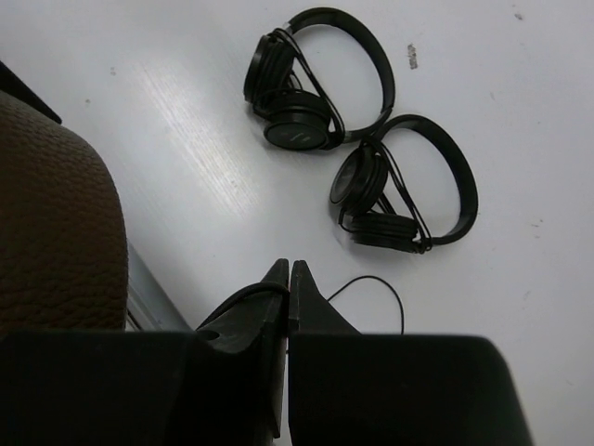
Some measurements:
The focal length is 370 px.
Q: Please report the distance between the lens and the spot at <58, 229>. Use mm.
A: 73 mm
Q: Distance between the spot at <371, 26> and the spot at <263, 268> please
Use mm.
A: 310 mm
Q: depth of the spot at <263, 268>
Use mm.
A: 387 mm
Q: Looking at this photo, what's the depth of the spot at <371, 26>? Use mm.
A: 430 mm
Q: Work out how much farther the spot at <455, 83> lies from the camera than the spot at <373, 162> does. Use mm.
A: 93 mm
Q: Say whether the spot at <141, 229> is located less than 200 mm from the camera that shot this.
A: No
